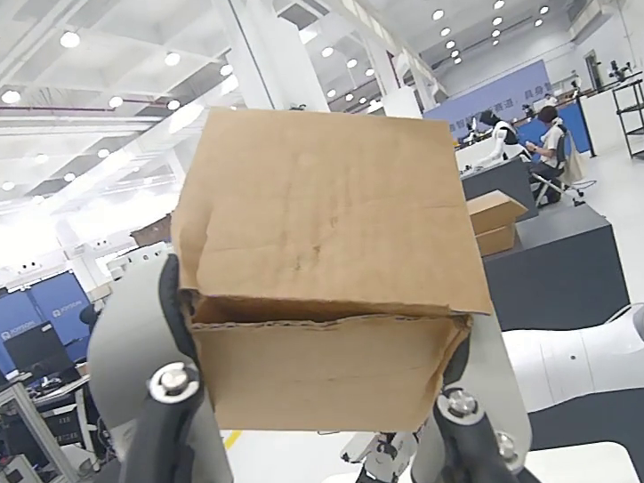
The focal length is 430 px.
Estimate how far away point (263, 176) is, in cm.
12.2
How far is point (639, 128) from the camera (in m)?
5.638
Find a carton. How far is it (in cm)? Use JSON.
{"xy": [323, 270], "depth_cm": 10.4}
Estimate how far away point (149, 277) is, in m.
0.103
